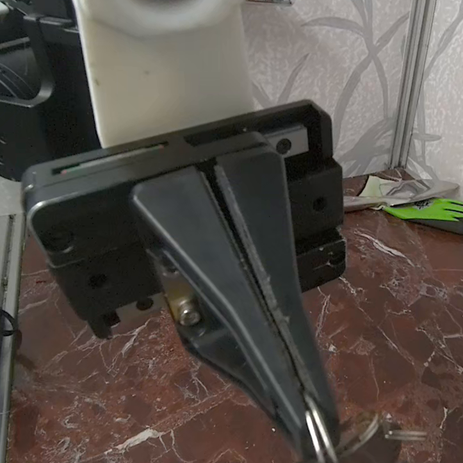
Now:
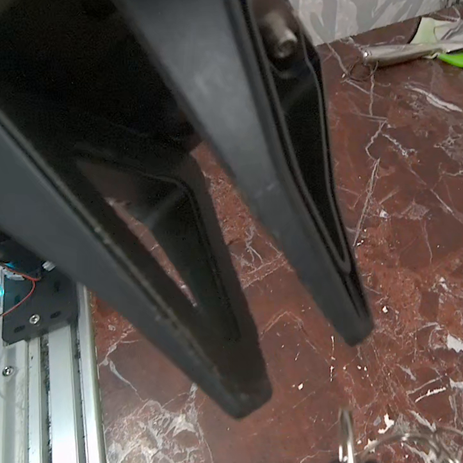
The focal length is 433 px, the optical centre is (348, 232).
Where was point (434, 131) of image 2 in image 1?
[380, 273]
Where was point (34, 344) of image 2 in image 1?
out of view
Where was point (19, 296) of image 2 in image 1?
out of view
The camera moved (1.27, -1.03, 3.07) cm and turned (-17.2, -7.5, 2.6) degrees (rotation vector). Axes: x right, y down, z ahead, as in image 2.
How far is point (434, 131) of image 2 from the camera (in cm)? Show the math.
In image 1: (380, 273)
Lens distortion: small, but non-square pixels can throw off triangulation
Estimated depth ≈ 62.0 cm
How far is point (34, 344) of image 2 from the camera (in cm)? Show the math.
In image 1: out of view, so can't triangulate
Estimated depth ≈ 44.7 cm
